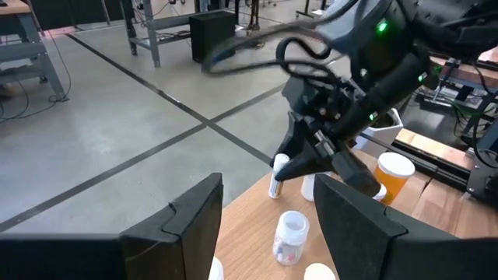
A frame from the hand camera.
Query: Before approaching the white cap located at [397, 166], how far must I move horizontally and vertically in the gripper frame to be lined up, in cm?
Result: right 19cm; down 9cm
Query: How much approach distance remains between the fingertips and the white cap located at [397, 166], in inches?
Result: about 8in
